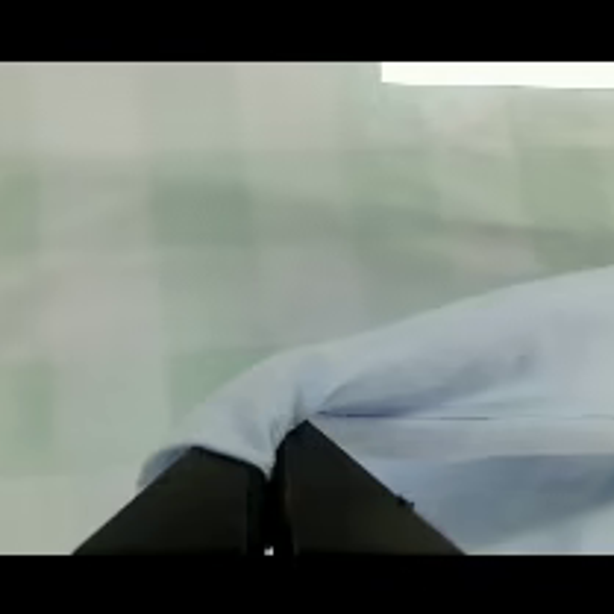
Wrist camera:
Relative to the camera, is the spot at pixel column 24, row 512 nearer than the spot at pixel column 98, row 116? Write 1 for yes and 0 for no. 1
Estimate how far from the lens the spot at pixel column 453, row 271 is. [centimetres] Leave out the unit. 29.0
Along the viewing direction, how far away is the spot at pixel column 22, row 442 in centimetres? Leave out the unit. 23.6
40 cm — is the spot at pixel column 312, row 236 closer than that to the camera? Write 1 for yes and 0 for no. 1
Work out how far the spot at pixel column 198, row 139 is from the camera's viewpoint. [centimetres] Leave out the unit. 28.1
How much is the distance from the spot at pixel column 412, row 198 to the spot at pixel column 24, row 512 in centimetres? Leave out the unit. 19.0
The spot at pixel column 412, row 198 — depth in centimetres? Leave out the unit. 29.5
